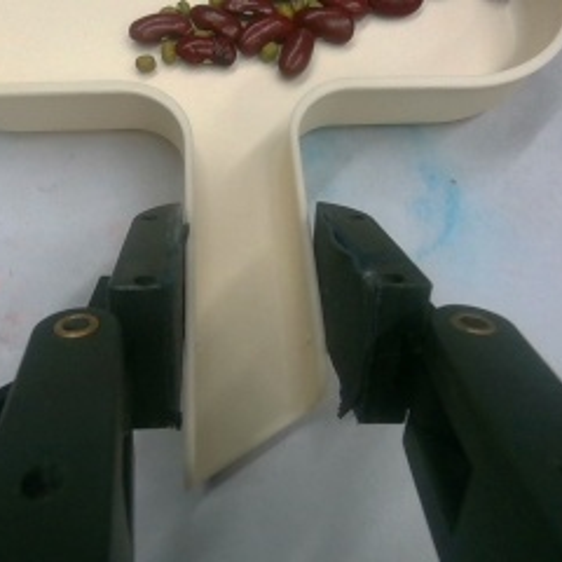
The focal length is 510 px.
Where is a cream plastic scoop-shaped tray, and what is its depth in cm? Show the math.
Position in the image: (19, 64)
Opposite edges: (222, 69), (222, 467)
Span in pixels = 467 - 69 = 398 px
Actual span ≈ 9.8 cm
Depth = focal length × actual span / span in pixels = 510 × 9.8 / 398 = 12.6 cm
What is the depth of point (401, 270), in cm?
8.1
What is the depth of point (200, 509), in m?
0.11
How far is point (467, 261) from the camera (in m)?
0.13
